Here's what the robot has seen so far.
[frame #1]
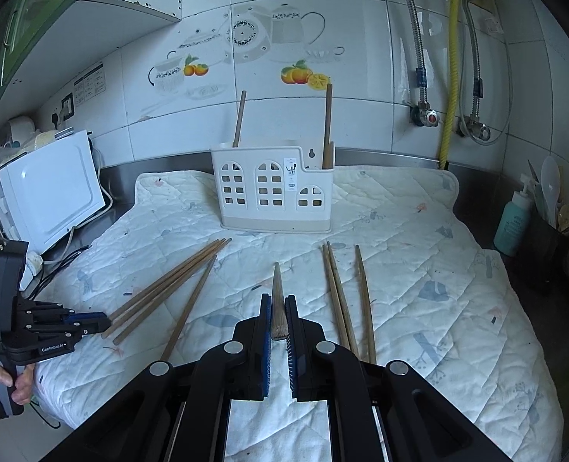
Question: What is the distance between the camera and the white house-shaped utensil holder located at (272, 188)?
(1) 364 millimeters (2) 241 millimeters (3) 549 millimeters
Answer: 1

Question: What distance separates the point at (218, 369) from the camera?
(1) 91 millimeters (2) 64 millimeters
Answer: 2

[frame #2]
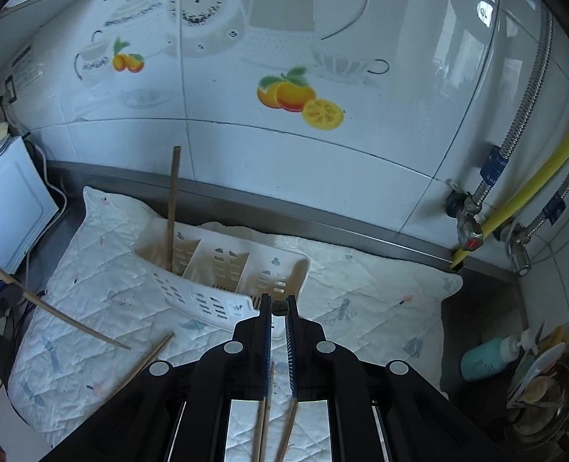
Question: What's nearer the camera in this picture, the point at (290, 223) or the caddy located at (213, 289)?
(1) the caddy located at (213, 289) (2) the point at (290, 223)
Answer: 1

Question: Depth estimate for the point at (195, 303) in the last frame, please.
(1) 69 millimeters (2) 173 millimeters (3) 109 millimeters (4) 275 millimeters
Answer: 4

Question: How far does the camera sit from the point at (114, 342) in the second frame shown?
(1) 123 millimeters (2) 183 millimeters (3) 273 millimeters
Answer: 3

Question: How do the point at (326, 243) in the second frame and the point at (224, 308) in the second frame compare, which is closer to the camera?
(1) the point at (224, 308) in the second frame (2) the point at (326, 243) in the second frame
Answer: 1

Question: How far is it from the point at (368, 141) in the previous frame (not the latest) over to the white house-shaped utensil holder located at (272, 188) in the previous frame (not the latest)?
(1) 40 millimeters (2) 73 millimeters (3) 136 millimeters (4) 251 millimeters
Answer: 4

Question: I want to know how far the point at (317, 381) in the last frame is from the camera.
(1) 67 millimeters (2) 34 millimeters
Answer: 1

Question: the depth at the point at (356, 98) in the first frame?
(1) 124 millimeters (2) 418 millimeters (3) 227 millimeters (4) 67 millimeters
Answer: 2

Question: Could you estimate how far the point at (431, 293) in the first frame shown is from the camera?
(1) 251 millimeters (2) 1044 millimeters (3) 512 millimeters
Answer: 1

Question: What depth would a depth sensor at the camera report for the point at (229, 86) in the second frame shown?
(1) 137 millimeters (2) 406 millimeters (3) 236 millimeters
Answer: 3

